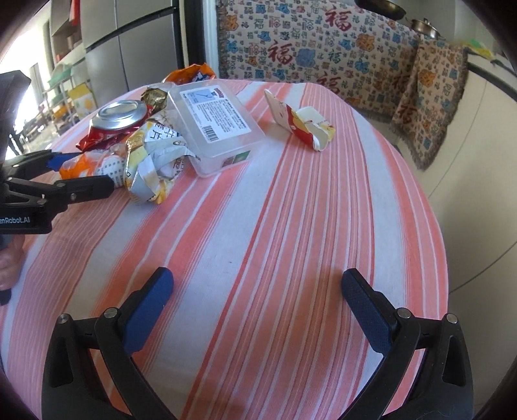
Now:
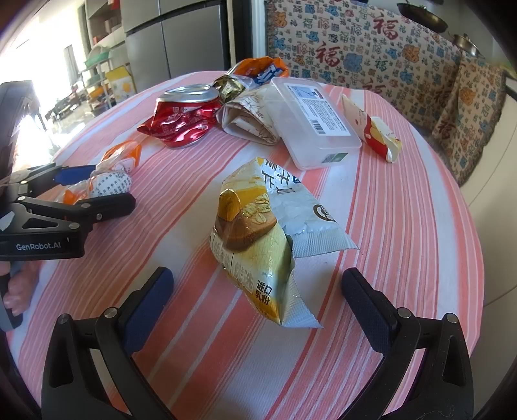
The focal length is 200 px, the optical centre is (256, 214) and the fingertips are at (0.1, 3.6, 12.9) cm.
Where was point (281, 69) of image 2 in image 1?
[208, 75]
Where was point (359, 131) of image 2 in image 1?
[285, 124]
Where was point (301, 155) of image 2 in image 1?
[202, 163]
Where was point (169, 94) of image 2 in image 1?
[98, 117]
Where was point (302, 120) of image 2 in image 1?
[193, 130]
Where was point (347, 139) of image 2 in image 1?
[246, 137]
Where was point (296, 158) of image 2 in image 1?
[199, 166]
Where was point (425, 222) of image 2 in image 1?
[357, 209]
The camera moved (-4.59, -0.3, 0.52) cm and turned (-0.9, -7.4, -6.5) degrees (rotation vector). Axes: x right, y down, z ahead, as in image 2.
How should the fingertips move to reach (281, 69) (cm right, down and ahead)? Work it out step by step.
Match in image 1: (208, 75)
Lens distortion: too large to triangulate
Depth by eye ≈ 21.2 cm
Right of the camera ≈ 3.3 cm
Down from the camera ≈ -19.1 cm
Offset = (right, down, depth) - fingertips = (3.3, -19.1, 21.2) - (0.1, 3.6, 12.9) = (3.2, -22.7, 8.3) cm
Would closing now pinch that exact spot? no
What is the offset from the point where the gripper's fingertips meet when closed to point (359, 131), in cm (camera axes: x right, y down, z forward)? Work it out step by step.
Match in image 1: (285, 124)
Lens distortion: too large to triangulate
Depth by eye ≈ 18.7 cm
Right of the camera ≈ 11.4 cm
Down from the camera ≈ -9.3 cm
Offset = (right, down, depth) - fingertips = (11.4, -9.3, 18.7) - (0.1, 3.6, 12.9) = (11.3, -12.9, 5.8) cm
Would closing now pinch that exact spot? no
